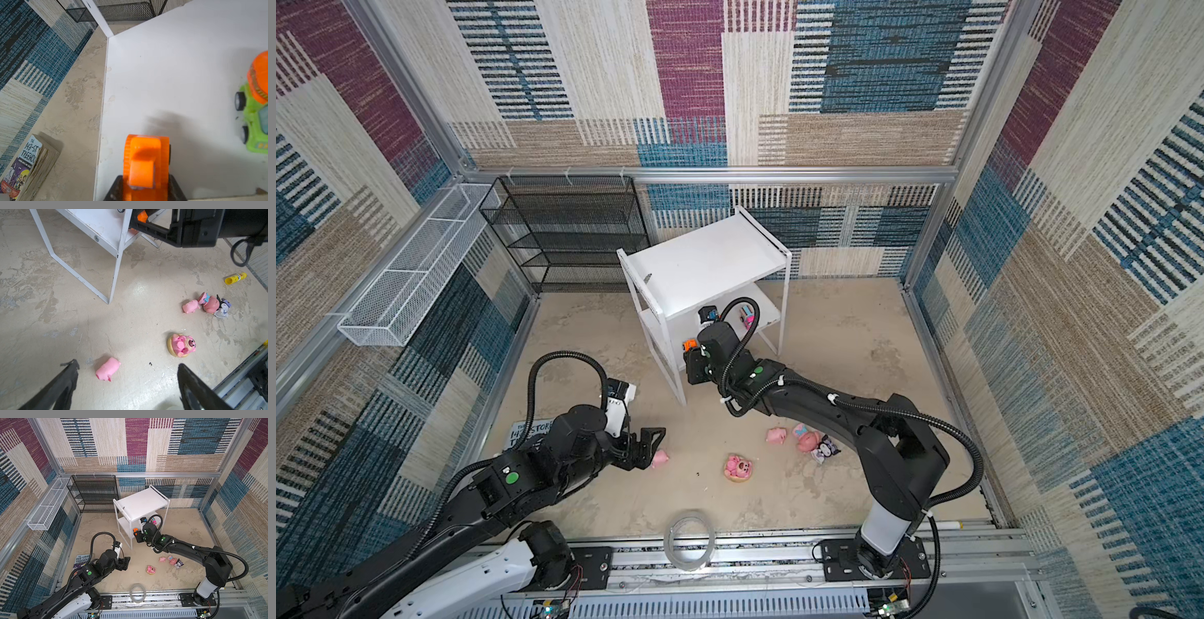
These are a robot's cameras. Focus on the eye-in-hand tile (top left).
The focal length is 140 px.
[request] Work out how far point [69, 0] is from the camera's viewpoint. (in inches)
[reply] Point [69, 0] sits about 22.6 inches away.
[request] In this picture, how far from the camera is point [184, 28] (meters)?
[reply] Close to 0.158 meters.
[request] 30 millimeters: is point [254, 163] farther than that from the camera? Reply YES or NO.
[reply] YES.
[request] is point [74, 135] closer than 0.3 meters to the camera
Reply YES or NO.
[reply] NO.
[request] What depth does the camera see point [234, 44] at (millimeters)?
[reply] Point [234, 44] sits about 121 millimeters away.
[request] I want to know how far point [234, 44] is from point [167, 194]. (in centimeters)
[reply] My estimate is 12.9 centimeters.
